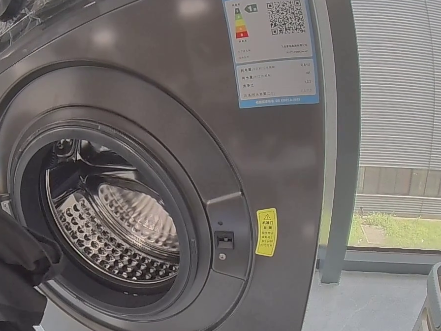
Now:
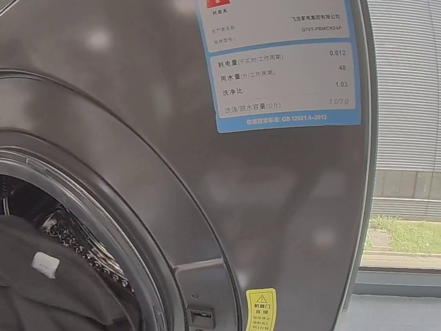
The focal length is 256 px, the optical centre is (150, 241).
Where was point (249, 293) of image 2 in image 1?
[258, 213]
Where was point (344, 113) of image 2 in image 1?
[310, 97]
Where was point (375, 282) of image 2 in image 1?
[364, 260]
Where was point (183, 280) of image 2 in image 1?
[211, 211]
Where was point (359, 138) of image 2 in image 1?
[320, 110]
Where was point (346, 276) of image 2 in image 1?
[320, 198]
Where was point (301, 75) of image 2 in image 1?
[286, 76]
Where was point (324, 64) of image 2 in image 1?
[298, 70]
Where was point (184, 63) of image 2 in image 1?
[220, 68]
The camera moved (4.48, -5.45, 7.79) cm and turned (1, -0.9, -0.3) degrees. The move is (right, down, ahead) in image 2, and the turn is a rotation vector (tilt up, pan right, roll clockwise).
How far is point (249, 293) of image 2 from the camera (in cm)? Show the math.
Same point in image 1: (258, 213)
Lens distortion: too large to triangulate
Depth by eye ~ 15.7 cm
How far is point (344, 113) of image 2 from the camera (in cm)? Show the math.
Same point in image 1: (310, 97)
Lens distortion: too large to triangulate
Depth by eye ~ 8.6 cm
